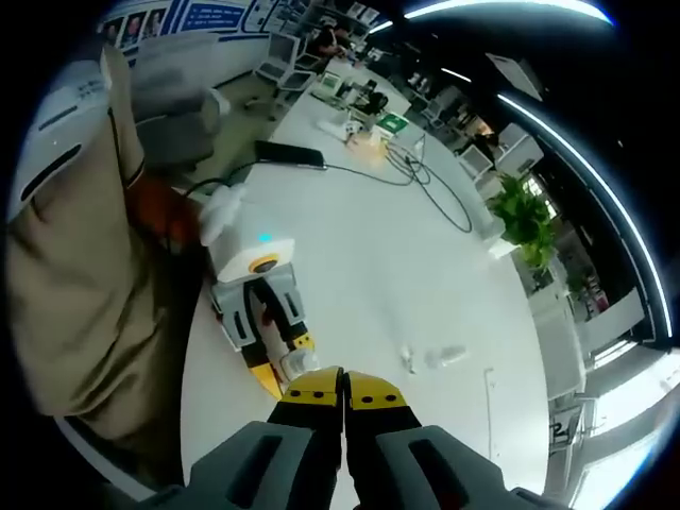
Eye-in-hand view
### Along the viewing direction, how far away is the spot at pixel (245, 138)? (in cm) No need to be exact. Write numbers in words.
One hundred forty-eight centimetres

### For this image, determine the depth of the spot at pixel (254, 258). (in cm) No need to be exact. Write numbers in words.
Sixteen centimetres

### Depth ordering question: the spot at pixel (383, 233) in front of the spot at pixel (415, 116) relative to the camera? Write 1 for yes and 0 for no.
1

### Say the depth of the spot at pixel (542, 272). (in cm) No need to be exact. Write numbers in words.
Two hundred fifty-six centimetres

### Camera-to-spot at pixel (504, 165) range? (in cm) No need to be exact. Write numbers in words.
Three hundred sixty-nine centimetres

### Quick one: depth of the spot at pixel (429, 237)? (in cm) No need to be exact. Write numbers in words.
Fifty-seven centimetres

